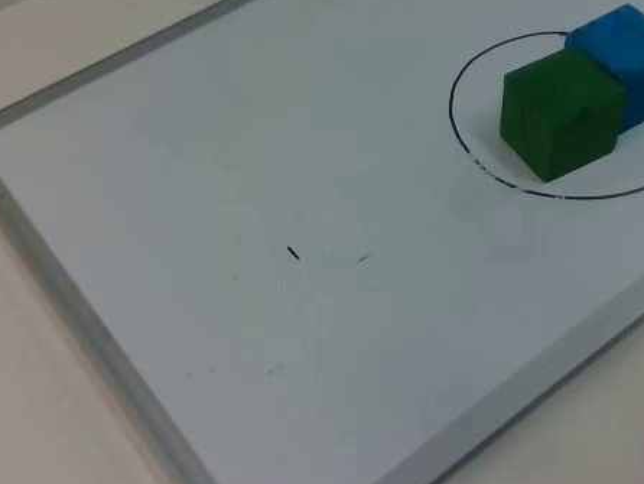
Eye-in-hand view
Question: Is the green cube at pixel column 563, row 106 more than 5 cm in width? True or false?
Answer: true

Question: What's the z-distance of the green cube at pixel column 563, row 106 from the camera? In cm, please. Leave out the unit.
Answer: 49.2

